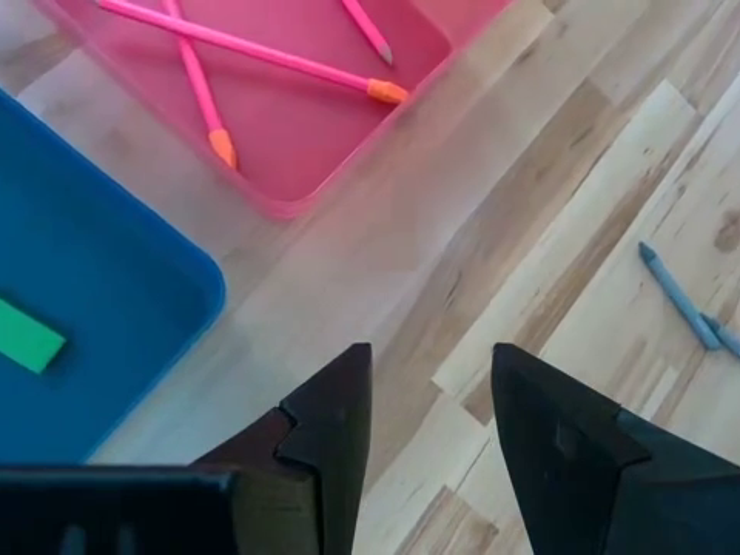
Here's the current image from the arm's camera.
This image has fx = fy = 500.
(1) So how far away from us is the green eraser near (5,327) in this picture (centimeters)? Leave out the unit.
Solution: 24.5
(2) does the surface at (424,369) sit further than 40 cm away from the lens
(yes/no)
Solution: no
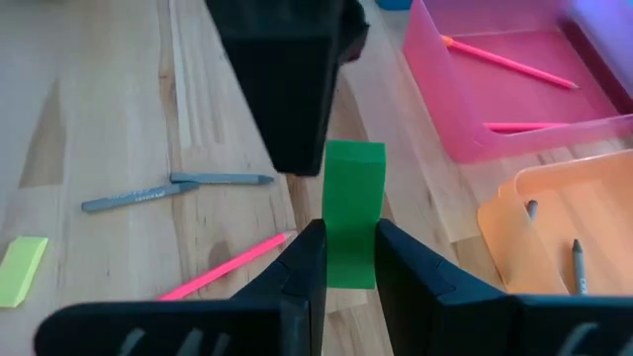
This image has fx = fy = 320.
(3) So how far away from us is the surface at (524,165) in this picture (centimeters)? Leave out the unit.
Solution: 33.6
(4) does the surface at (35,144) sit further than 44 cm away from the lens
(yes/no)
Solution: no
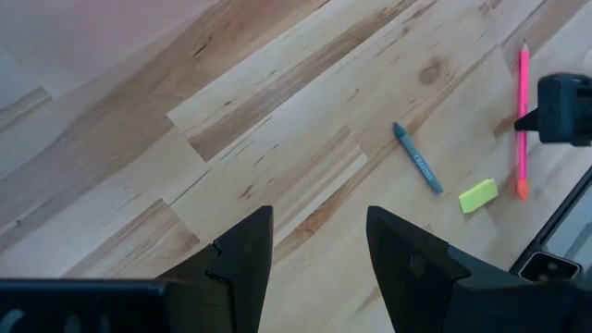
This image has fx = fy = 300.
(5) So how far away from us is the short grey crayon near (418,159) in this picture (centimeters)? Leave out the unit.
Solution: 28.8
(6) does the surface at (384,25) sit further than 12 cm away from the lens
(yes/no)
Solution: yes
